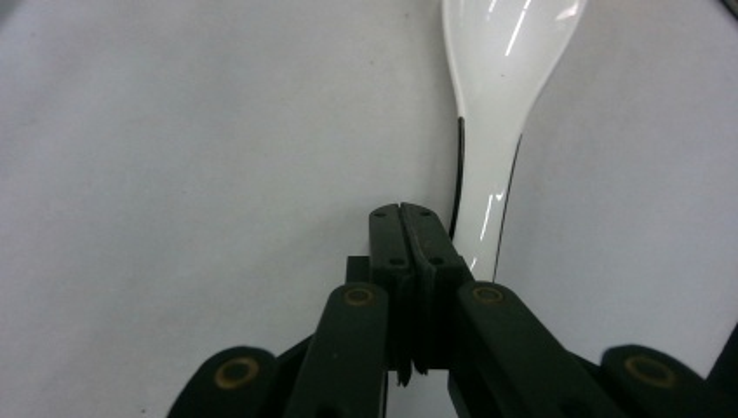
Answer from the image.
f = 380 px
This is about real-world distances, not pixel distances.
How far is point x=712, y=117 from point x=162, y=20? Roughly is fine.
Roughly 18 cm.

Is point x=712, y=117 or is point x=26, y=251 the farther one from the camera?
That would be point x=712, y=117.

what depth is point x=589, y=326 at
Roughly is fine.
Roughly 12 cm from the viewpoint.

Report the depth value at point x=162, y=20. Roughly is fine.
It's 11 cm away.

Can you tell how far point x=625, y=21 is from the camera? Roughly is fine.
Roughly 12 cm from the viewpoint.

